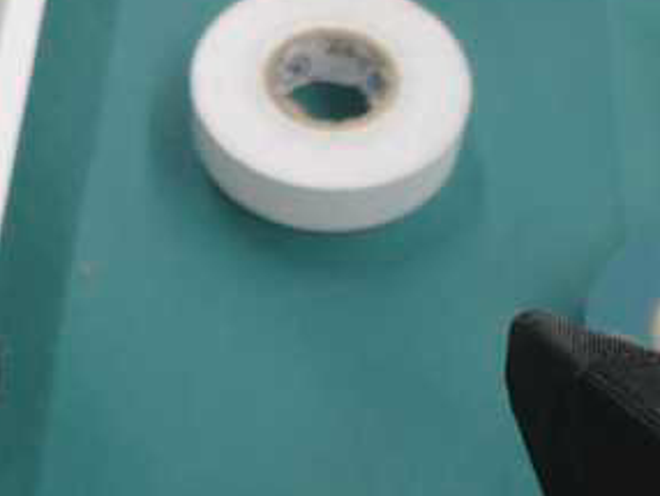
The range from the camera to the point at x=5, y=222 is 387 millimetres.
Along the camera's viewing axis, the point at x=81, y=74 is 418 millimetres out.
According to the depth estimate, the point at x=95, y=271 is 380 millimetres from the camera.
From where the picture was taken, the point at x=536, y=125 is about 421 millimetres away.
